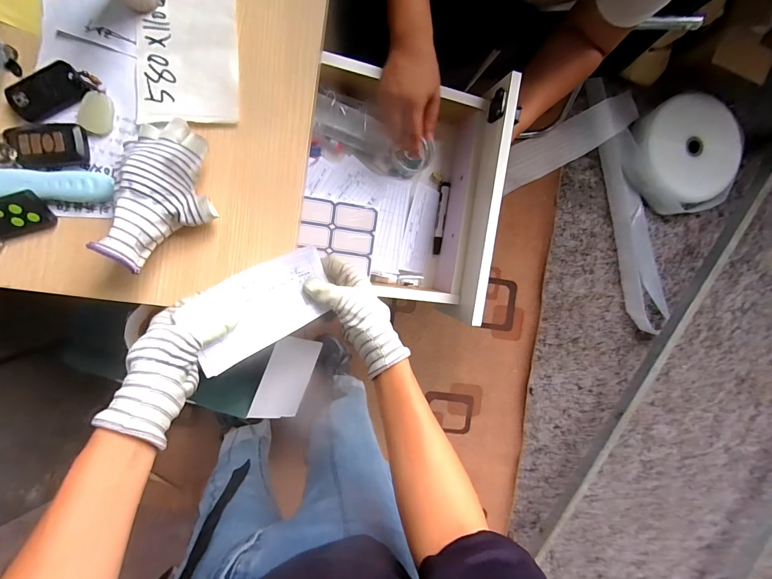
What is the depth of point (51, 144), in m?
0.344
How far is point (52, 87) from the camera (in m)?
0.345
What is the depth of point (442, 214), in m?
0.620
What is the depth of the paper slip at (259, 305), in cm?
36.1
